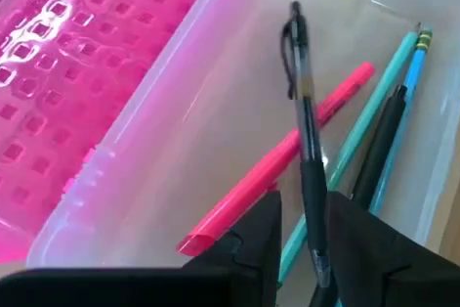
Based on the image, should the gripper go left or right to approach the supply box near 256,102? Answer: left
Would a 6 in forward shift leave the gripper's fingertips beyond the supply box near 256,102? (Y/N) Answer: Y
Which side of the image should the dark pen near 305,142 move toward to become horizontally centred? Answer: left
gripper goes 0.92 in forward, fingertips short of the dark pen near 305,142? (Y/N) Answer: Y
